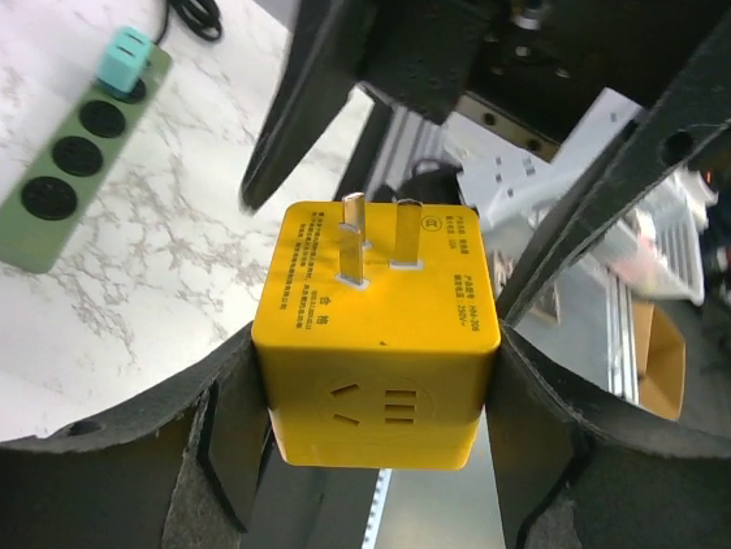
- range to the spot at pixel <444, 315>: 12.1 cm
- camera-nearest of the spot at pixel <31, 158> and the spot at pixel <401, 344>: The spot at pixel <401, 344>
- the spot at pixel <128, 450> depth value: 6.3 cm
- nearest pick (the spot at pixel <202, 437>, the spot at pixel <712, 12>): The spot at pixel <202, 437>
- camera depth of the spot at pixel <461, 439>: 13.8 cm
